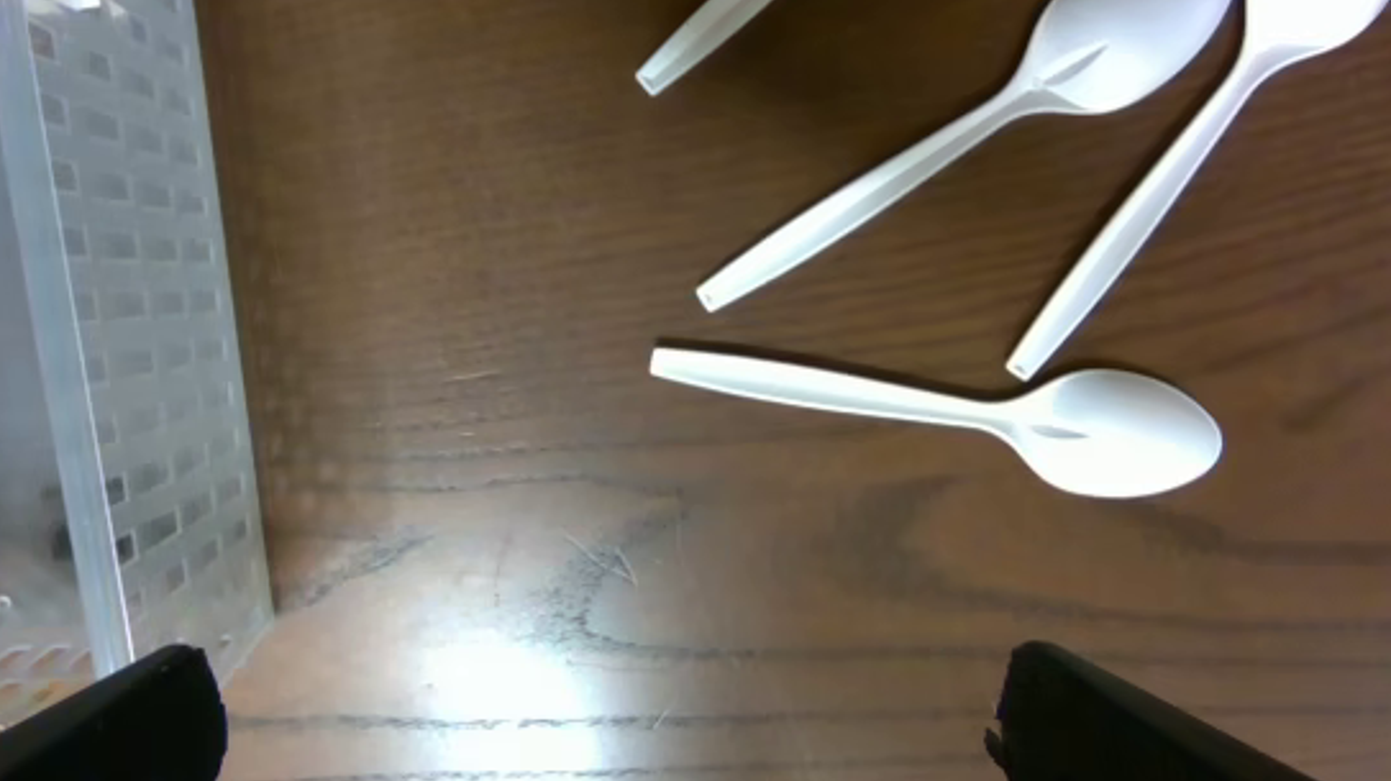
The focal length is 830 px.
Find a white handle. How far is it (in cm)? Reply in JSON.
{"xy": [867, 195], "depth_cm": 23.4}
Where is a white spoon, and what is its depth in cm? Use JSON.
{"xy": [1333, 6], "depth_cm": 21.9}
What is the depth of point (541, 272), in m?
0.24
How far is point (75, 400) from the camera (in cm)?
16.5
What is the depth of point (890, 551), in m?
0.25
